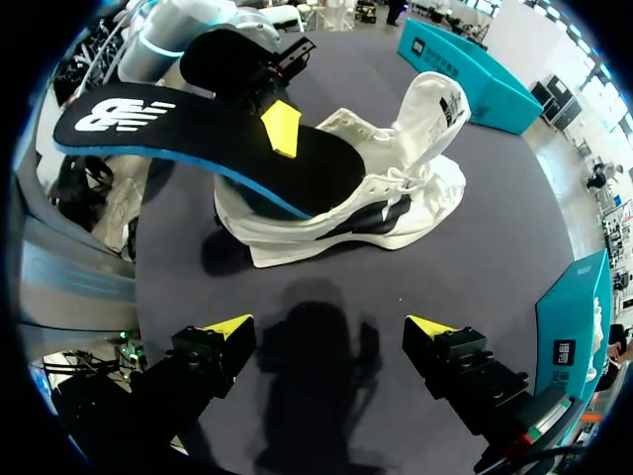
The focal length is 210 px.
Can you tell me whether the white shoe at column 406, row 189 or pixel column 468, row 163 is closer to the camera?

the white shoe at column 406, row 189

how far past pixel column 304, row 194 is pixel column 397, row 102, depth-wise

roughly 18.6cm

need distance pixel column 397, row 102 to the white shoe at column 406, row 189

roughly 29.5cm

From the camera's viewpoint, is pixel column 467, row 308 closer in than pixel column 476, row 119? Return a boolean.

true

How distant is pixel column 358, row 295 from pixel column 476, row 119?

roughly 46.2cm

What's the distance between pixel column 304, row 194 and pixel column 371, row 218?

roughly 7.1cm

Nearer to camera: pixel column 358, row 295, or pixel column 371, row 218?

pixel column 371, row 218

